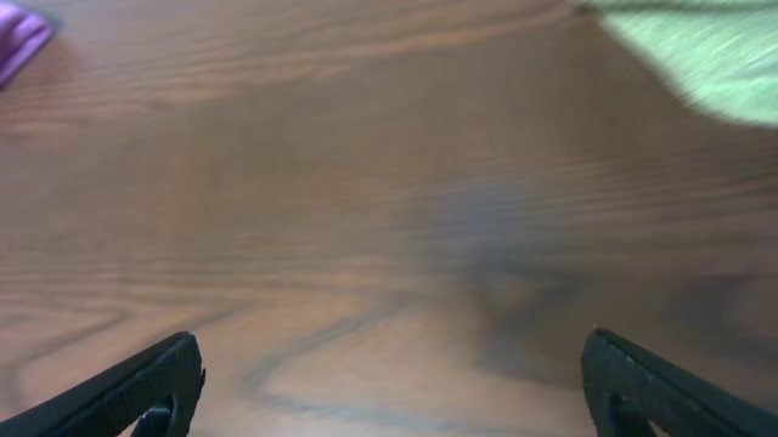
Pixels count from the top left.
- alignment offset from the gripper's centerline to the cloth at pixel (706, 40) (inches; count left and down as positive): (-6.5, -2.8)
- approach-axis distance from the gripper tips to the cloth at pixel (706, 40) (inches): 6.0
